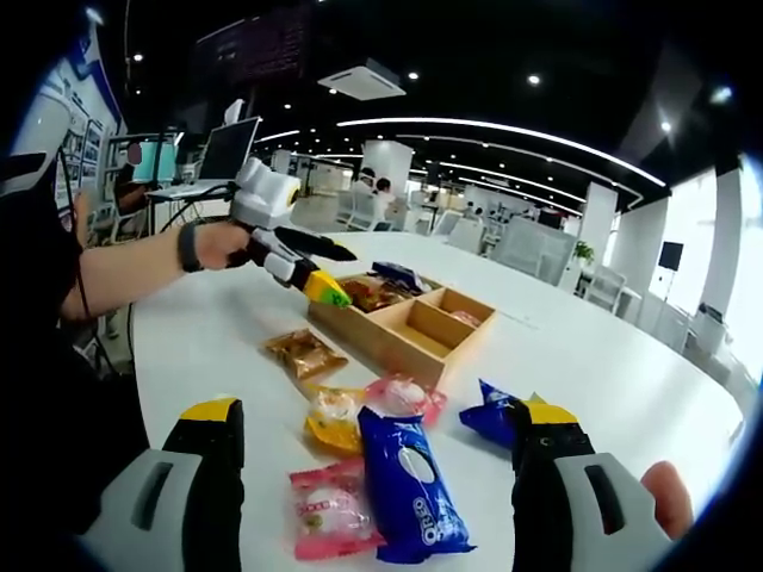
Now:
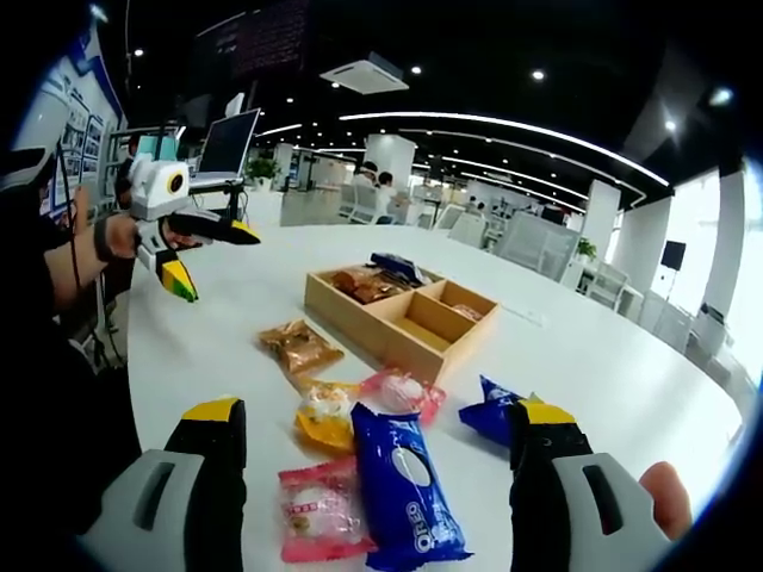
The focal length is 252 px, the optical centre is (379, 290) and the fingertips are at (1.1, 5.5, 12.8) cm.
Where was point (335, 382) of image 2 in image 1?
[341, 387]
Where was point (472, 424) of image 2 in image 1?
[473, 426]
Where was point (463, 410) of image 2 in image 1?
[463, 412]
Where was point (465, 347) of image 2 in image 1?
[465, 352]
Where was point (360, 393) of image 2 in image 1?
[366, 398]
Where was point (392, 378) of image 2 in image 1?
[395, 383]
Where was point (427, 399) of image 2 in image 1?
[429, 403]
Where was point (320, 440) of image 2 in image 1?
[329, 442]
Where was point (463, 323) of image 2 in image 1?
[462, 329]
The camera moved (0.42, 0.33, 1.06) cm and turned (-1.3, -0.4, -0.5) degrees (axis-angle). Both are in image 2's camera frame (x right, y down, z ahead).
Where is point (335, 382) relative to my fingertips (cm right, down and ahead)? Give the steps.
Same point in image 1: (341, 387)
Lens distortion: small
Without the rotation = (341, 387) rotated by (1.3, 0.4, 0.5) degrees = (342, 380)
Disparity in x = 342 - 335 = 7 px, too small to triangulate
Estimated depth ~ 21.6 cm
Right of the camera ~ -4.0 cm
Down from the camera ~ 8.4 cm
Offset = (right, down, depth) - fingertips = (-4.0, 8.4, 21.6) - (1.1, 5.5, 12.8) = (-5.1, 2.9, 8.8) cm
Between the fingers? no
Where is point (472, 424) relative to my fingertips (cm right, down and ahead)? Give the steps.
Same point in image 1: (473, 426)
Lens distortion: too large to triangulate
Estimated depth ~ 17.5 cm
Right of the camera ~ 7.7 cm
Down from the camera ~ 11.1 cm
Offset = (right, down, depth) - fingertips = (7.7, 11.1, 17.5) - (1.1, 5.5, 12.8) = (6.6, 5.6, 4.7) cm
Between the fingers? no
